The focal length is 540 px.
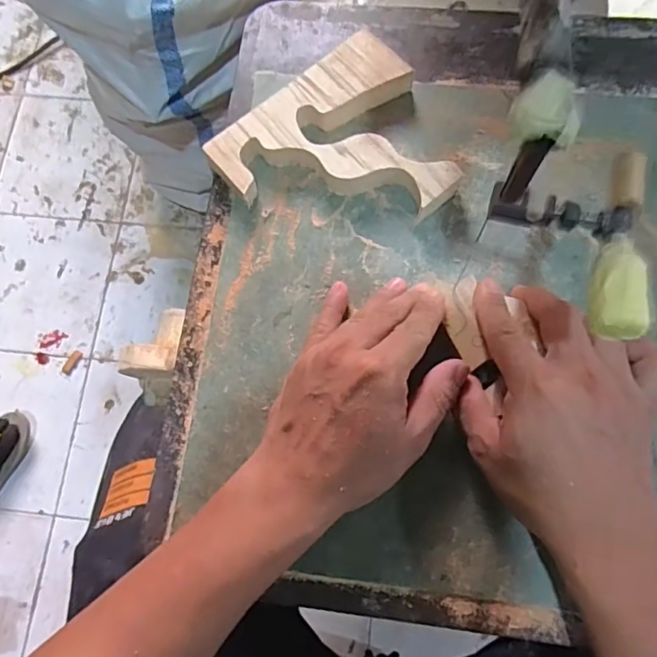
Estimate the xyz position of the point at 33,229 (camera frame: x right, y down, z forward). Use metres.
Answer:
(-0.630, -0.210, 1.161)

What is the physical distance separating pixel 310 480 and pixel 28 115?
1268 millimetres

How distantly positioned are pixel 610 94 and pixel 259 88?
27.6cm

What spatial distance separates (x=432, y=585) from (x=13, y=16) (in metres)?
1.566

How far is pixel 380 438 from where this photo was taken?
296mm

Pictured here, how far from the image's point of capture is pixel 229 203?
41.6 cm

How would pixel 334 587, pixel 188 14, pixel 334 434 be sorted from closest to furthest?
pixel 334 434, pixel 334 587, pixel 188 14

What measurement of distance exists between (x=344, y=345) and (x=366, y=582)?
0.149 m

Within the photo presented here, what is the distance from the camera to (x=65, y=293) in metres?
1.122

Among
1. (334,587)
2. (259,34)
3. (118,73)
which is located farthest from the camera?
(118,73)

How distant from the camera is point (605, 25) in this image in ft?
1.456

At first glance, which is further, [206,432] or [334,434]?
[206,432]

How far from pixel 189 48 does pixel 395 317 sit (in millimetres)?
547

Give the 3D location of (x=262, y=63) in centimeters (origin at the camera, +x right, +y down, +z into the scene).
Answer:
(-5.4, -21.8, 44.8)

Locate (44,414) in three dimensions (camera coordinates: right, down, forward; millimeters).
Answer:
(-555, 168, 1063)

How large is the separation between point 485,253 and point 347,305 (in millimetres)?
106

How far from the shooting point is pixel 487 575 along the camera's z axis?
1.081ft

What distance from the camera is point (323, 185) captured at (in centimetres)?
41.0

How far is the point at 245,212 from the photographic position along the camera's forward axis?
0.404 m

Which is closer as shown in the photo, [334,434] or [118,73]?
[334,434]

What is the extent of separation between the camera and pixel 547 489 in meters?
0.284

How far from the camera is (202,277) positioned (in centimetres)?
39.8

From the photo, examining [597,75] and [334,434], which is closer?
[334,434]
